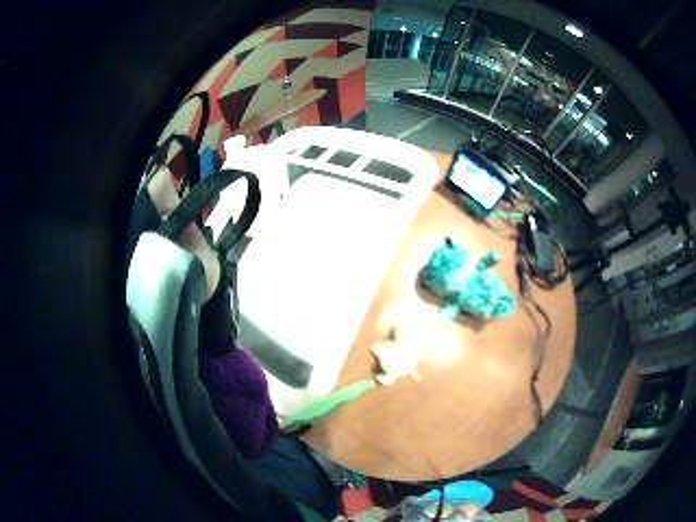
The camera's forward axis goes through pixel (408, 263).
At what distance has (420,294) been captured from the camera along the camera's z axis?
285 mm

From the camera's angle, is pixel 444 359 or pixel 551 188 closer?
pixel 444 359

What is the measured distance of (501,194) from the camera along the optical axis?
11.01 inches

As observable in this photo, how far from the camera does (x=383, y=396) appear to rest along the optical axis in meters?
0.218

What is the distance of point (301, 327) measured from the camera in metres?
0.184

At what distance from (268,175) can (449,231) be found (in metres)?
0.342

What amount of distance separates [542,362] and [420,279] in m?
0.297

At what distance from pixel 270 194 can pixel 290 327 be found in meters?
0.214

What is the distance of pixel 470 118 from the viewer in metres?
1.031

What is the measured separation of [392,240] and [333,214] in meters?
0.142

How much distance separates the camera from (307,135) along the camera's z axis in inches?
8.63

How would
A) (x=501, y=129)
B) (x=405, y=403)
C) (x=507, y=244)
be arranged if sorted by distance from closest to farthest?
1. (x=405, y=403)
2. (x=507, y=244)
3. (x=501, y=129)

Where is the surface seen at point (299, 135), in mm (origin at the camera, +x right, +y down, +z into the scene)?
(-187, -219, 214)

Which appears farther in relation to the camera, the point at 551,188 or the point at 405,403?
the point at 551,188

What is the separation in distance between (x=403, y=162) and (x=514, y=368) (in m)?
0.392

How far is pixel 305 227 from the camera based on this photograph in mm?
242

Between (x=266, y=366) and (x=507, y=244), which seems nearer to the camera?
(x=266, y=366)

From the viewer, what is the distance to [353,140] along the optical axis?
220 millimetres

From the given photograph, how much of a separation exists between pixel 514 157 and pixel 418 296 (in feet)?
4.955

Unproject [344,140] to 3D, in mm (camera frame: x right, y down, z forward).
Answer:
(-98, -191, 221)

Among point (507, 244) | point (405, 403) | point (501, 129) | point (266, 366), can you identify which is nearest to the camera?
point (266, 366)

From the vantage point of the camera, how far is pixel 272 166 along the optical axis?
0.206 m

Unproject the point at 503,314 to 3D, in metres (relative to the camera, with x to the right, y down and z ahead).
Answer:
(0.136, 0.072, 0.224)
